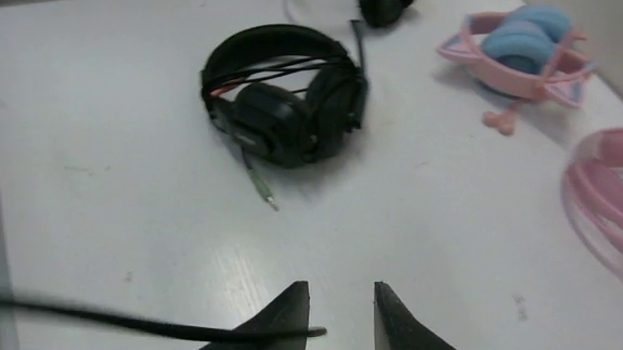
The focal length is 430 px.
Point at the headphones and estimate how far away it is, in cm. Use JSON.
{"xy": [289, 130], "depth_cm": 36.6}
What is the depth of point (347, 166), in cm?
43.6
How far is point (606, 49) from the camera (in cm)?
55.2
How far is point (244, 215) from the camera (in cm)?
39.2
